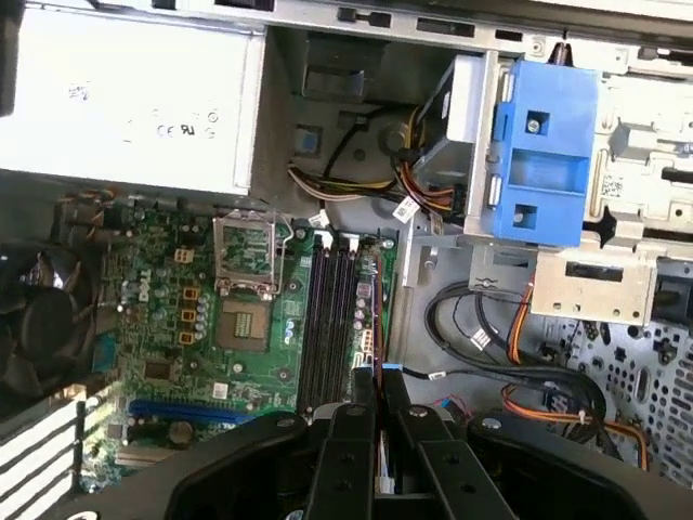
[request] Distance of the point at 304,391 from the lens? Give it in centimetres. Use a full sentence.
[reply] Along the camera's viewing axis, the point at 304,391 is 35.4 cm out.
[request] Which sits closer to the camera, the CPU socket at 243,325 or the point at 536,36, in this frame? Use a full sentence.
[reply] In the depth comparison of the CPU socket at 243,325 and the point at 536,36, the closer one is the point at 536,36.
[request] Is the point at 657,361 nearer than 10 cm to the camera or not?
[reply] No.
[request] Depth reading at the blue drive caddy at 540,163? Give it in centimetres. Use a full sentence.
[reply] Relative to the camera, the blue drive caddy at 540,163 sits at a depth of 20.3 cm.
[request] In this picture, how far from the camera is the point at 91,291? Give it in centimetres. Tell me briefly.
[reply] The depth at the point at 91,291 is 29.6 cm.
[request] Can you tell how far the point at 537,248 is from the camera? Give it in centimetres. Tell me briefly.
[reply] The depth of the point at 537,248 is 21.1 cm.
